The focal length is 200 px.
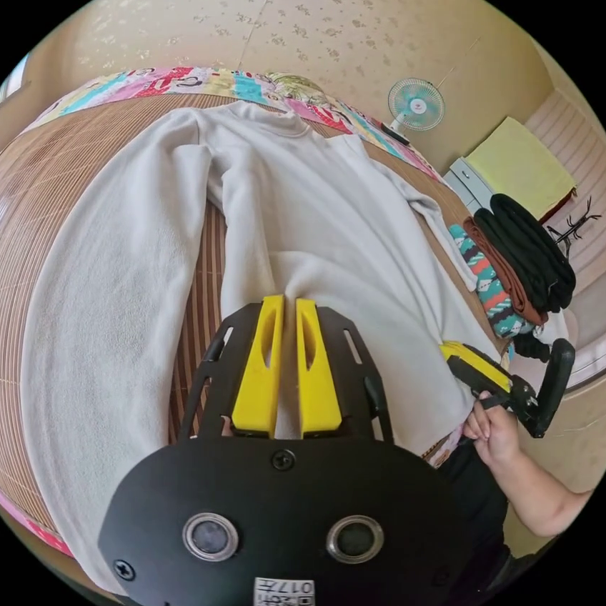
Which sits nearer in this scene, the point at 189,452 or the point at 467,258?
the point at 189,452

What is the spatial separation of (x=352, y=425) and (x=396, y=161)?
37.92 inches

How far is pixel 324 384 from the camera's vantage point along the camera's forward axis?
0.08m

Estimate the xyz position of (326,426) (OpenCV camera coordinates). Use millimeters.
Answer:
(8, 42, 62)

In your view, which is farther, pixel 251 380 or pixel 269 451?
pixel 251 380

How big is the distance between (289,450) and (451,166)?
8.971ft

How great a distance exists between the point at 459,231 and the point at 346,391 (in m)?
0.69

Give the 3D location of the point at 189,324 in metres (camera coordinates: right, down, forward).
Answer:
(-0.090, 0.017, 0.144)

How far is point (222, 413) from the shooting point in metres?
0.06

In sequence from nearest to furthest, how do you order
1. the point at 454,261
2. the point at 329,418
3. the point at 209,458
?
the point at 209,458 < the point at 329,418 < the point at 454,261

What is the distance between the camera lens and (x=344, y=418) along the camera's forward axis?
0.07 m

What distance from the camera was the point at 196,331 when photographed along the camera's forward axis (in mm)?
145

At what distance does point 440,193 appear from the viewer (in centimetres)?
76.0

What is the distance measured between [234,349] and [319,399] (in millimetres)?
43

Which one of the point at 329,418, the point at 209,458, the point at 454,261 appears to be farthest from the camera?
the point at 454,261

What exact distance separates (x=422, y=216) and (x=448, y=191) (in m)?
0.81

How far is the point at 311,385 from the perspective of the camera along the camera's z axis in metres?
0.07

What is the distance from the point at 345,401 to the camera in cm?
7.0

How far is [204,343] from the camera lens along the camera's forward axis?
0.470ft

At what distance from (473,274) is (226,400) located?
66.3cm

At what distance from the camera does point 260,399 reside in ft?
0.22

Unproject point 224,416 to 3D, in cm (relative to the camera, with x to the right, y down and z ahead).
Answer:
(-2.7, 4.0, 6.1)

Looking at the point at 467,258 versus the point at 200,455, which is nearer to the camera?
the point at 200,455
